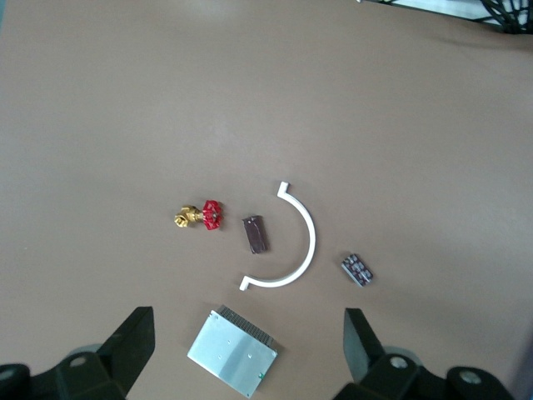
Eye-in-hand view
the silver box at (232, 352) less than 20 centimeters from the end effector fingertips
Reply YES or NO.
NO
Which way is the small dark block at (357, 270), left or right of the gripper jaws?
right
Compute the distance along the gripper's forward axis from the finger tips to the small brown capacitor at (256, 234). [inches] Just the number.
14.9
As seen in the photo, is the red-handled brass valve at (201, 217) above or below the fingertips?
above
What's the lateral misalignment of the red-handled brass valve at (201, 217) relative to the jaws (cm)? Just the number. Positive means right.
-10.6
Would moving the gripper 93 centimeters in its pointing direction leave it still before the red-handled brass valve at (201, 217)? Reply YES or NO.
NO
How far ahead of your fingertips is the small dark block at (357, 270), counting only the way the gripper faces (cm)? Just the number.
34.2
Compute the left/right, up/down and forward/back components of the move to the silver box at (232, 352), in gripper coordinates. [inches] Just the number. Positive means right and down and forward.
-2.0, 8.7, 14.2
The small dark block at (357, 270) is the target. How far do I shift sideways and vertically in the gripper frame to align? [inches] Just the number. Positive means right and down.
5.9, 2.9
